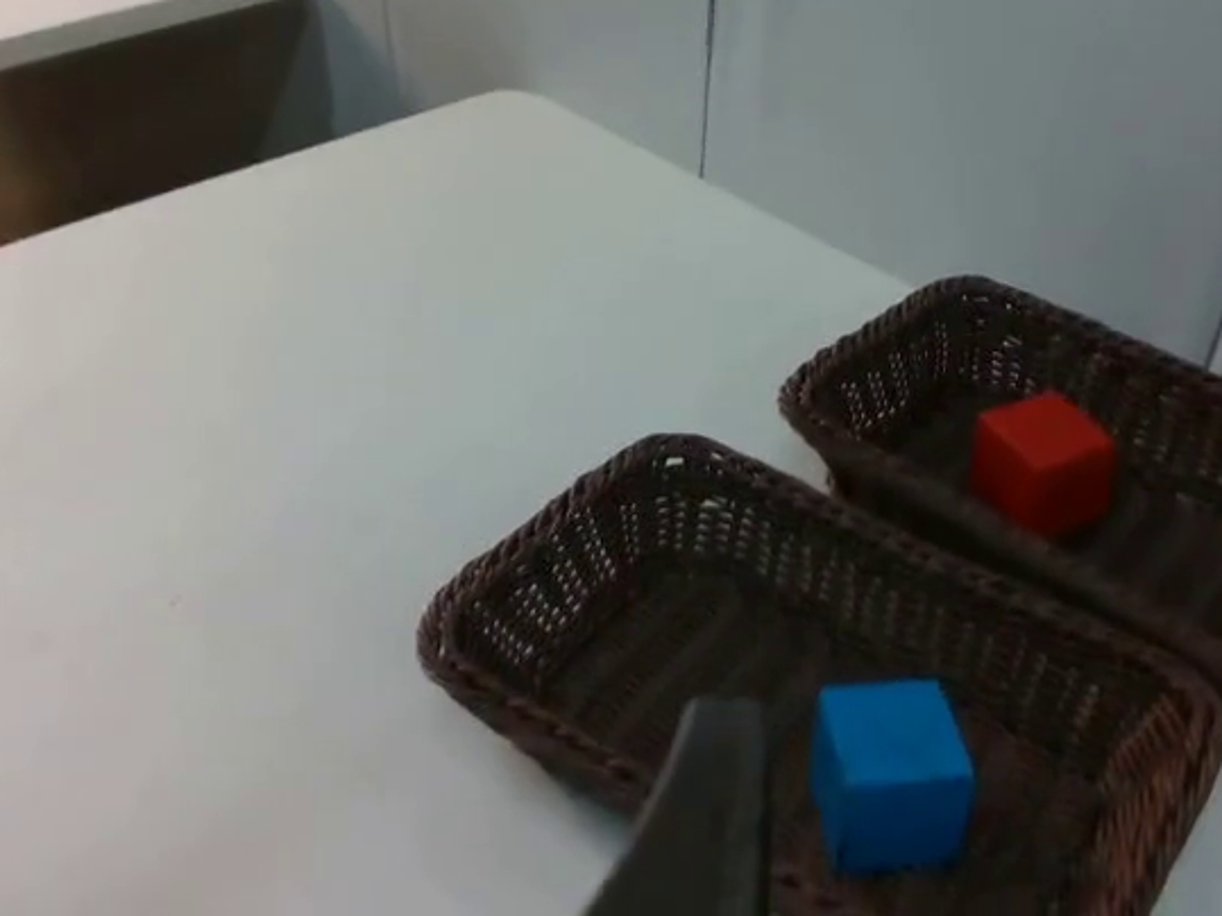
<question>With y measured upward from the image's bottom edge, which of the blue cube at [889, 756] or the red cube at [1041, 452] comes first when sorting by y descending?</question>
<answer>the red cube</answer>
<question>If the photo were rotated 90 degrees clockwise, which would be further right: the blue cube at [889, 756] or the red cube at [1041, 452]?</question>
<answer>the red cube</answer>
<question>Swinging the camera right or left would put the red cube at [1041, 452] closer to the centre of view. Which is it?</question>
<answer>right</answer>
